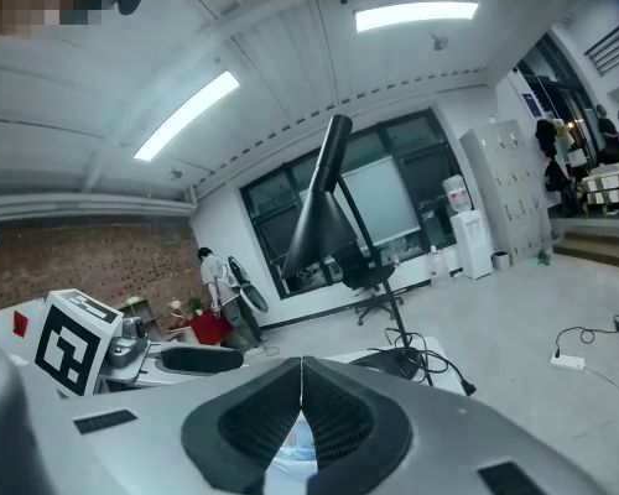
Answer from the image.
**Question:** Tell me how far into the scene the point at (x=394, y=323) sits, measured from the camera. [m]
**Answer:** 1.839

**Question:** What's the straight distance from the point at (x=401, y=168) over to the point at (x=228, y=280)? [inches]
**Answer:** 117.5

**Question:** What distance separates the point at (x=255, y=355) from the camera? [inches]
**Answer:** 84.7

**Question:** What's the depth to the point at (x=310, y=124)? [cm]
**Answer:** 252.2

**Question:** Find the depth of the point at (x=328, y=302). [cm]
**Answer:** 281.6

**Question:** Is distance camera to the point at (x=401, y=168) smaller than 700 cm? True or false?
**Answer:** True

